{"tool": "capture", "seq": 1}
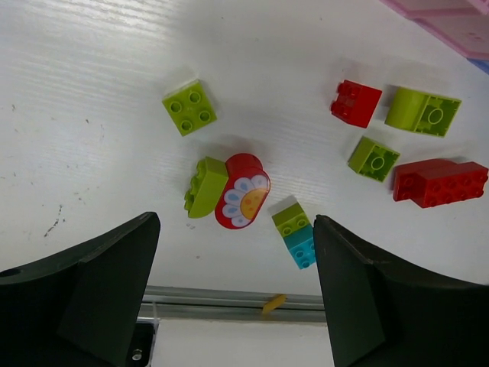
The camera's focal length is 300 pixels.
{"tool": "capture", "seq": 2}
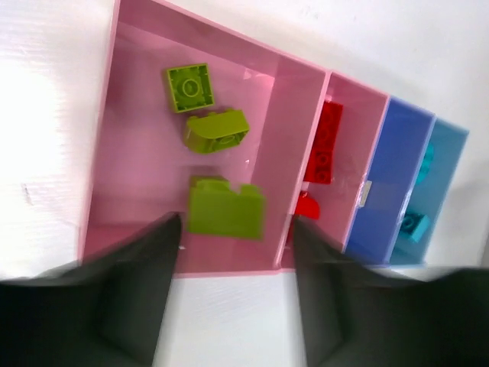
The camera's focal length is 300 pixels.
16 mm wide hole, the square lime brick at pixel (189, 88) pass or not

no

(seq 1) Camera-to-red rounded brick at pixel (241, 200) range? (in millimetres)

260 mm or so.

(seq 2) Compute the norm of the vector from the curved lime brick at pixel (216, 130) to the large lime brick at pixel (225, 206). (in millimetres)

My estimate is 99 mm.

